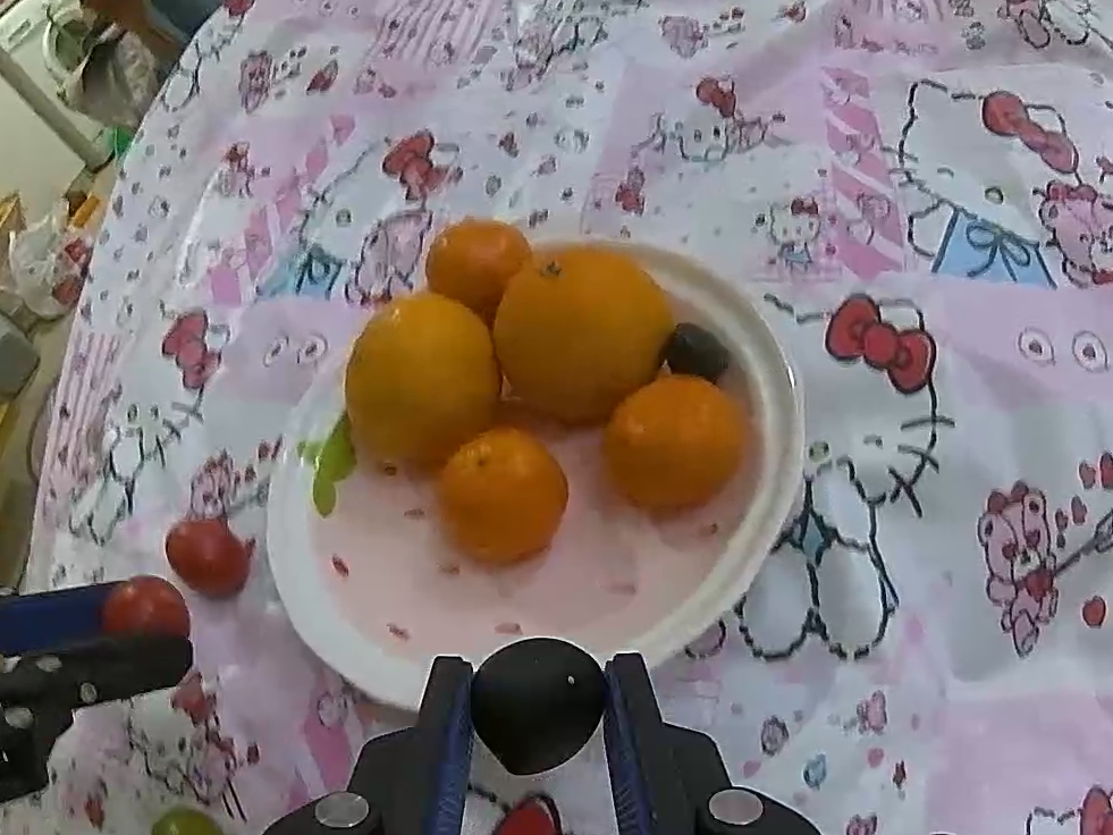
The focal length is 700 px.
If you cut the picture in two and binned the half without the part of the plate at <373, 588>, which half, left or right, did you bin?
Answer:
Right.
Advising a photographer using on-camera flash on two matching objects: which risks being underexposed, the smaller red tomato at <210, 557> or the dark round fruit at <538, 696>?
Answer:
The smaller red tomato.
With the photo rotated by one half turn, is the dark round fruit at <538, 696> to the left or right of the smaller red tomato at <210, 557>?
Answer:
Left.
